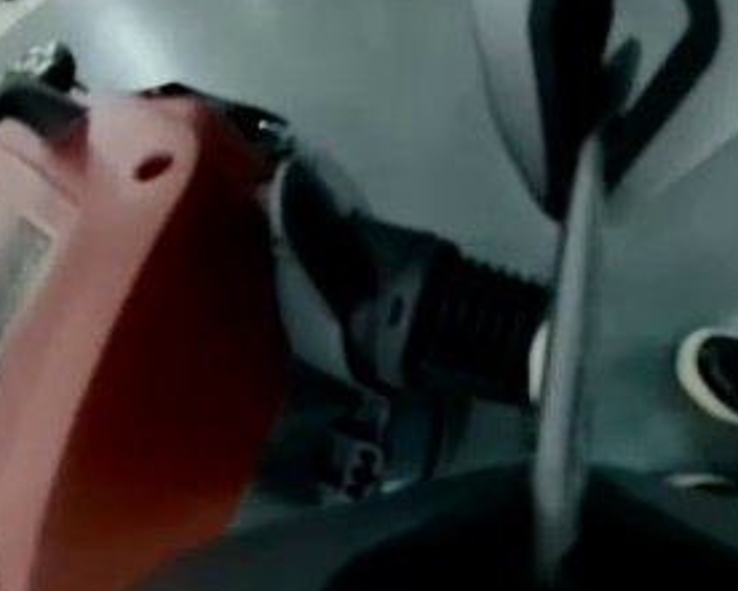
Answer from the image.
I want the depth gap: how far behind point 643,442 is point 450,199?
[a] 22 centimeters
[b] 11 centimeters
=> [a]
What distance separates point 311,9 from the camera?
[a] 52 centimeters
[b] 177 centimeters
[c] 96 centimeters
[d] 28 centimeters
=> [c]
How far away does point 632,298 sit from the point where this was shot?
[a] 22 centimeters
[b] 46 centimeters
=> [b]
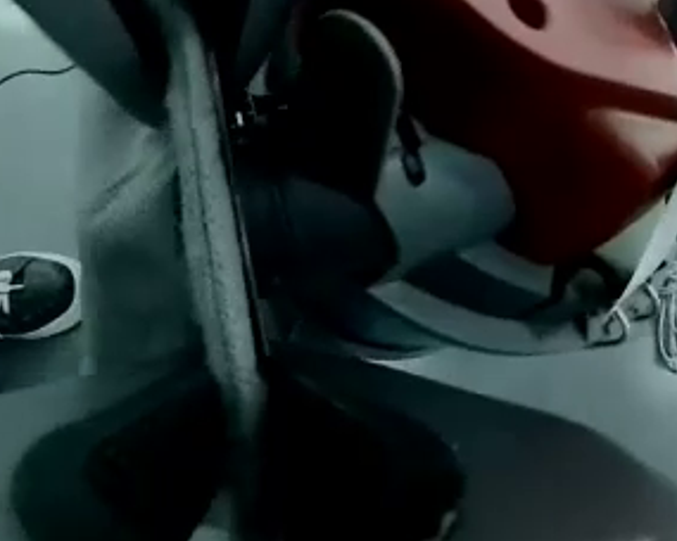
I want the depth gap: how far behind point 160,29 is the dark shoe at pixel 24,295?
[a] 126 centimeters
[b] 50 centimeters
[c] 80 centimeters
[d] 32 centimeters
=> [d]
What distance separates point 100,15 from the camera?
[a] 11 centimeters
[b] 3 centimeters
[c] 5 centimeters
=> [c]
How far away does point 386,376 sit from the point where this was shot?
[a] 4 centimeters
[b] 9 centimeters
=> [b]
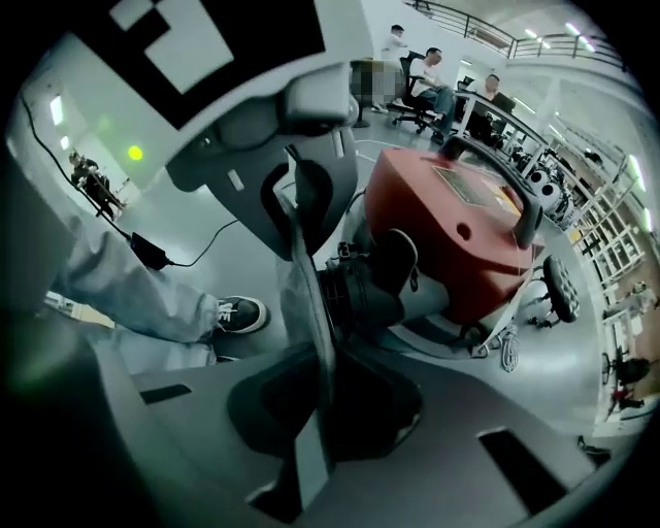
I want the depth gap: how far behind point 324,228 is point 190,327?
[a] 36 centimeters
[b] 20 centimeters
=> [b]
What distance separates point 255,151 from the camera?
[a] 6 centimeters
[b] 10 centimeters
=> [a]
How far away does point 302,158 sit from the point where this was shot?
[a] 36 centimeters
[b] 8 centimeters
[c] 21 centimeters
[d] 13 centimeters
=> [b]
